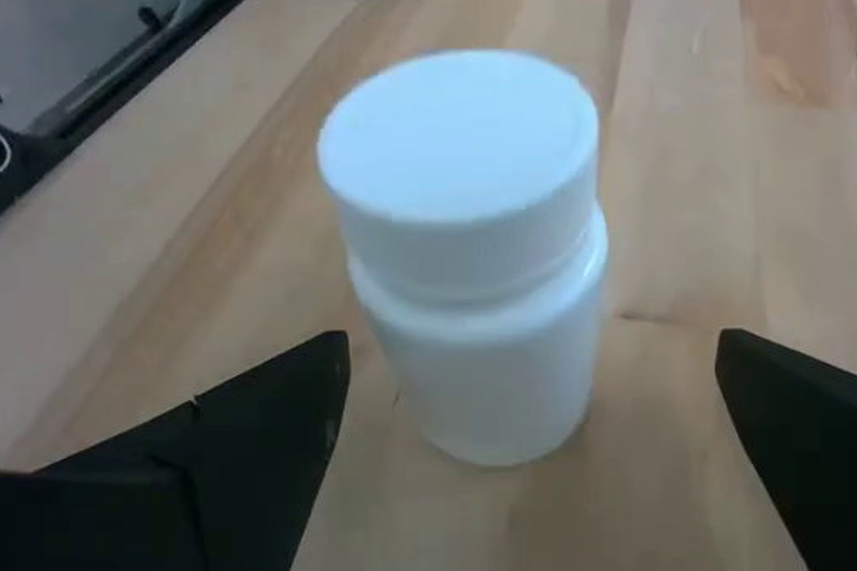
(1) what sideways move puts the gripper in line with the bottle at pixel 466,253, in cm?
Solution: 1.4 cm to the left
